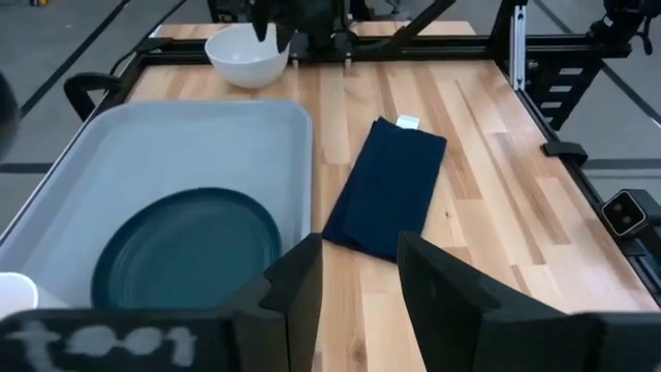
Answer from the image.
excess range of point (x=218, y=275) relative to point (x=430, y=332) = 0.285 meters
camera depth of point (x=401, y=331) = 0.341 meters
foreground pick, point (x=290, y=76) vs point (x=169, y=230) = Point (x=169, y=230)
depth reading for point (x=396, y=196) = 0.444 meters
